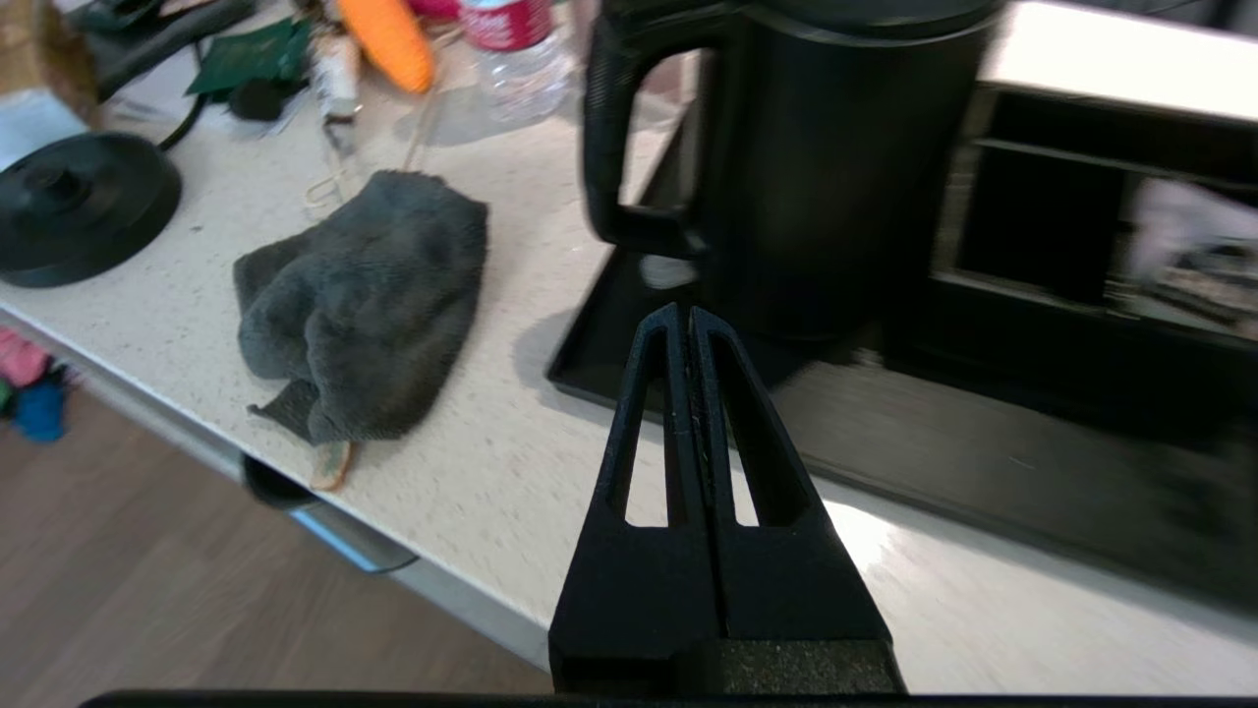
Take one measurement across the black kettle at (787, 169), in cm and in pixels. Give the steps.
True span ≈ 16.8 cm
Edges: (584, 169), (946, 169)
Apparent span = 946 - 584 = 362 px
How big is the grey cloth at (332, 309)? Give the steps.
True span ≈ 13.8 cm
Edges: (242, 316), (477, 298)
Apparent span = sqrt((477 - 242)^2 + (316 - 298)^2) = 236 px
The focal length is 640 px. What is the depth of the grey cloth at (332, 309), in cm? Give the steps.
Distance = focal length * true span / apparent span = 640 * 13.8 / 236 = 37.4 cm
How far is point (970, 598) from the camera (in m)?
0.295
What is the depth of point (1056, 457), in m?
0.322
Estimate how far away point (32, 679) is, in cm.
113.1
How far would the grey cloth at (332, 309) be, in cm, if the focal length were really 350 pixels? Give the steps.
Distance = focal length * true span / apparent span = 350 * 13.8 / 236 = 20.5 cm
